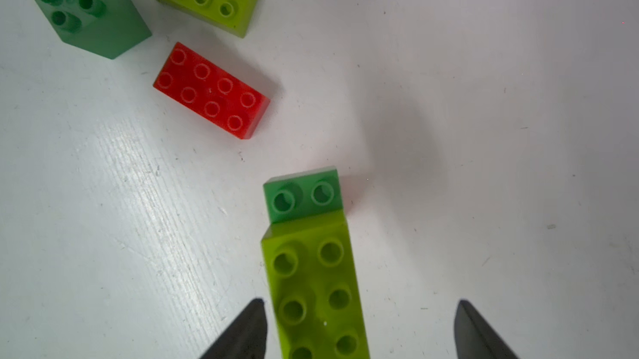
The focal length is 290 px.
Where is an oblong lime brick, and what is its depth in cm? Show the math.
Position in the image: (317, 311)
Edges: (277, 320), (360, 304)
Size in pixels = sqrt((360 - 277)^2 + (320 - 304)^2) = 85 px
Actual size: about 3.0 cm
Distance from the camera = focal length * actual size / size in pixels = 290 * 3.0 / 85 = 10.2 cm
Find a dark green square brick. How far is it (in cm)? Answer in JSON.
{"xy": [86, 8], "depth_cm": 16.1}
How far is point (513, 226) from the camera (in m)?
0.240
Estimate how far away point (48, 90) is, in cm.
19.5
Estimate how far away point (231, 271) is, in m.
0.215
